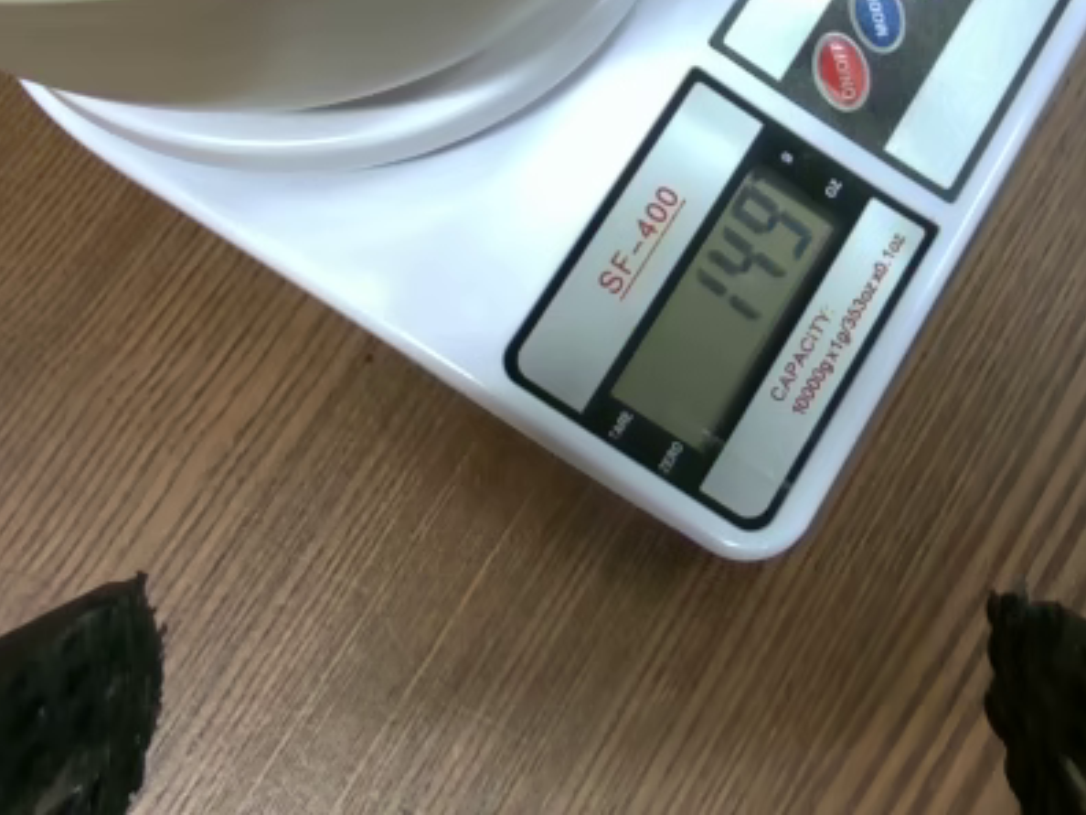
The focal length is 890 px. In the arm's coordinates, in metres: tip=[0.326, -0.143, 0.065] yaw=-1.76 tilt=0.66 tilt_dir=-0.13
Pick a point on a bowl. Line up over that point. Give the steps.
Bowl: at (308, 20)
Where the gripper would land: (605, 581)
Error right in the picture ≈ -0.031 m
Error up in the picture ≈ 0.064 m
Picture right, in the arm's axes = (cos(yaw), sin(yaw)) = (cos(-1.76), sin(-1.76)) = (-0.188, -0.982)
Picture up, in the arm's axes = (-sin(yaw), cos(yaw)) = (0.982, -0.188)
Move = error right · picture right + error up · picture up = -0.031 · (-0.188, -0.982) + 0.064 · (0.982, -0.188) = (0.069, 0.018) m
New position = tip + move = (0.326, -0.143) + (0.069, 0.018) = (0.395, -0.125) m
Length of the move = √(0.069² + 0.018²) = 0.071 m
Lined up to begin with (within 0.02 m)? 0.071 ≥ 0.02, so no
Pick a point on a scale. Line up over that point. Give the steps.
Scale: at (656, 251)
Where the gripper would land: (605, 581)
Error right in the picture ≈ 0.009 m
Error up in the picture ≈ 0.060 m
Picture right, in the arm's axes = (cos(yaw), sin(yaw)) = (cos(-1.76), sin(-1.76)) = (-0.188, -0.982)
Picture up, in the arm's axes = (-sin(yaw), cos(yaw)) = (0.982, -0.188)
Move = error right · picture right + error up · picture up = 0.009 · (-0.188, -0.982) + 0.060 · (0.982, -0.188) = (0.057, -0.020) m
New position = tip + move = (0.326, -0.143) + (0.057, -0.020) = (0.383, -0.163) m
Length of the move = √(0.057² + (-0.020)²) = 0.060 m
Lined up to begin with (within 0.02 m)? 0.060 ≥ 0.02, so no
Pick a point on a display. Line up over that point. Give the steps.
Display: at (752, 262)
Where the gripper would land: (605, 581)
Error right in the picture ≈ 0.027 m
Error up in the picture ≈ 0.058 m
Picture right, in the arm's axes = (cos(yaw), sin(yaw)) = (cos(-1.76), sin(-1.76)) = (-0.188, -0.982)
Picture up, in the arm's axes = (-sin(yaw), cos(yaw)) = (0.982, -0.188)
Move = error right · picture right + error up · picture up = 0.027 · (-0.188, -0.982) + 0.058 · (0.982, -0.188) = (0.052, -0.037) m
New position = tip + move = (0.326, -0.143) + (0.052, -0.037) = (0.378, -0.180) m
Length of the move = √(0.052² + (-0.037)²) = 0.064 m
Lined up to begin with (within 0.02 m)? 0.064 ≥ 0.02, so no
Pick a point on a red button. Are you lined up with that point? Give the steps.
Red button: at (846, 75)
Where the gripper would land: (605, 581)
Error right in the picture ≈ 0.046 m
Error up in the picture ≈ 0.095 m
Picture right, in the arm's axes = (cos(yaw), sin(yaw)) = (cos(-1.76), sin(-1.76)) = (-0.188, -0.982)
Picture up, in the arm's axes = (-sin(yaw), cos(yaw)) = (0.982, -0.188)
Move = error right · picture right + error up · picture up = 0.046 · (-0.188, -0.982) + 0.095 · (0.982, -0.188) = (0.085, -0.063) m
New position = tip + move = (0.326, -0.143) + (0.085, -0.063) = (0.411, -0.206) m
Length of the move = √(0.085² + (-0.063)²) = 0.106 m
Lined up (within 0.02 m)? 0.106 ≥ 0.02, so no
